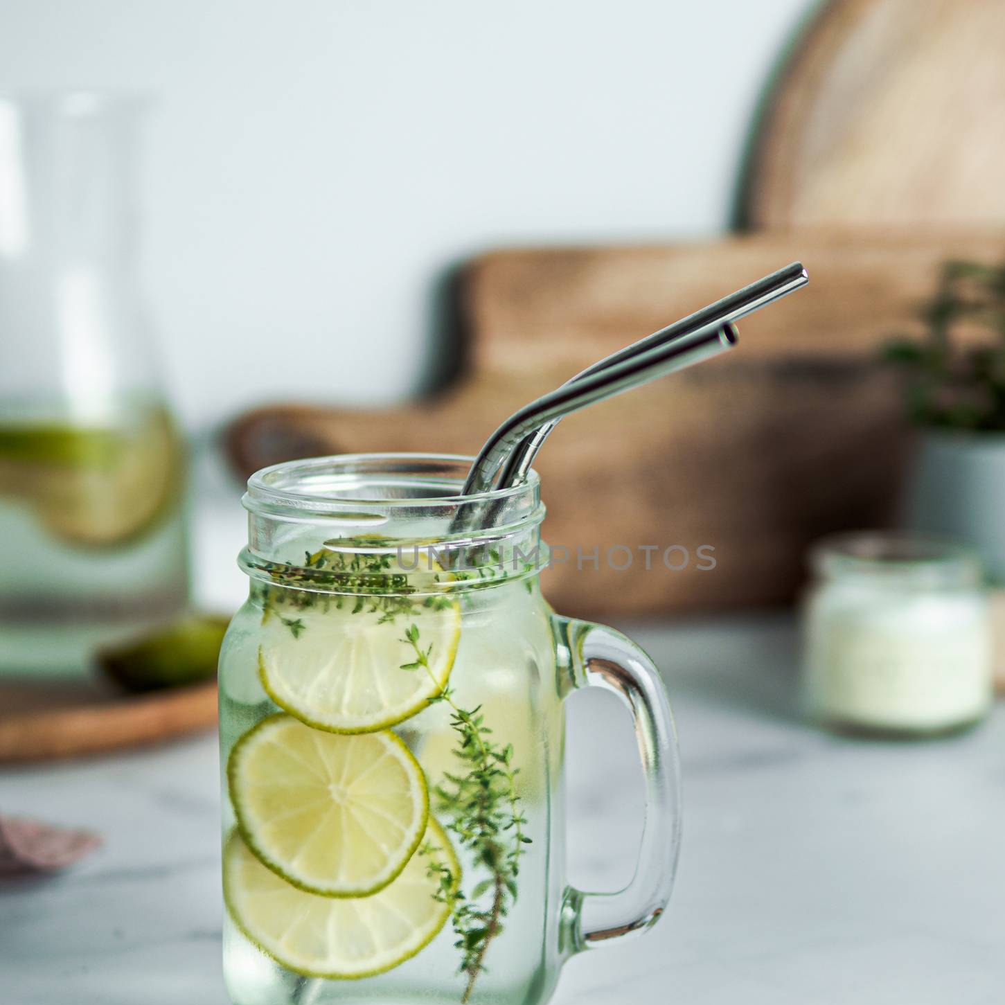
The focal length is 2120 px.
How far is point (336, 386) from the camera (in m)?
0.84
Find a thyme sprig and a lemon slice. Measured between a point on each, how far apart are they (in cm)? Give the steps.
Thyme sprig: at (478, 827), depth ~ 46.9 cm
Lemon slice: at (343, 919), depth ~ 46.7 cm
Gap in the image plane ~ 3.6 cm
Depth gap = 46.9 - 46.7 = 0.2 cm
Distance = sqrt(gap in the image plane**2 + depth gap**2) = sqrt(3.6**2 + 0.2**2) = 3.6 cm
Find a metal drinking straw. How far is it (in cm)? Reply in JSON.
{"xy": [632, 375], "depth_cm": 44.4}
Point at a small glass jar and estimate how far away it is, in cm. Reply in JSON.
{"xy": [895, 636], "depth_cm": 73.6}
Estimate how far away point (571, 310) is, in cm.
85.0
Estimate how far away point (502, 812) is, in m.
0.47
